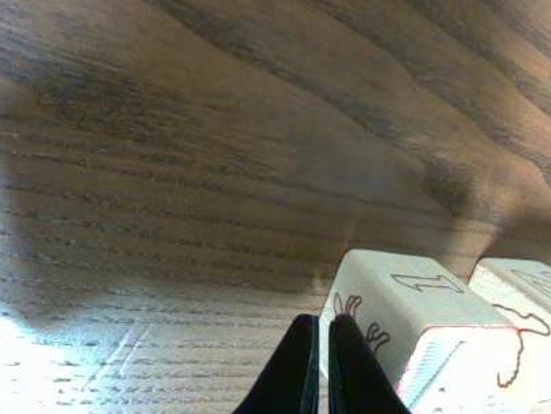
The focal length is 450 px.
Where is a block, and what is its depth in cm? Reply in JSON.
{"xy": [441, 337], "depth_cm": 8.7}
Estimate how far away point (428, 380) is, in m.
0.090
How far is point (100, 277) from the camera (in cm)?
8.4
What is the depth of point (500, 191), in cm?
12.5
